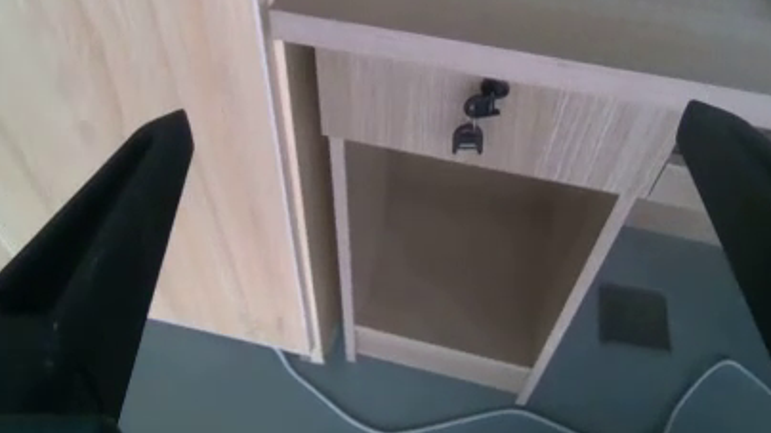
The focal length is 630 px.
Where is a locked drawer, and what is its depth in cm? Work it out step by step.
Position in the image: (579, 140)
Edge pixels: (319, 89), (666, 155)
Size in pixels = sqrt((666 - 319)^2 + (155 - 89)^2) = 353 px
Actual size ≈ 28.5 cm
Depth = focal length * actual size / size in pixels = 630 * 28.5 / 353 = 50.9 cm
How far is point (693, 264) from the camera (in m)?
1.149
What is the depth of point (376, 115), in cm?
54.3
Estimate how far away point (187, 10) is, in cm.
48.5
